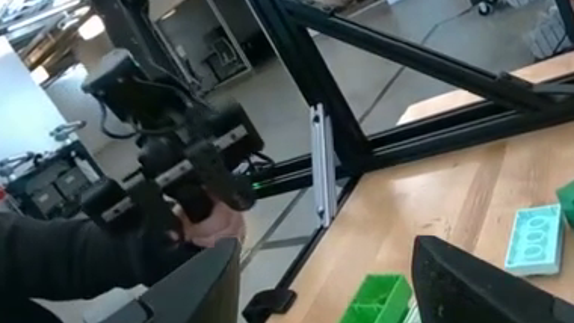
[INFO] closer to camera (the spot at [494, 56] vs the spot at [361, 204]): The spot at [361, 204].
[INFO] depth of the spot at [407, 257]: 16.8in.
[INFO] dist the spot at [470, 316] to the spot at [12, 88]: 181.0in.
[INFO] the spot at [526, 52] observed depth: 100.6in.
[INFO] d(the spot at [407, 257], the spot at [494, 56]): 103.4in.
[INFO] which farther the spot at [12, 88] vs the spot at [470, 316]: The spot at [12, 88].
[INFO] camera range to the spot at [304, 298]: 17.8in.
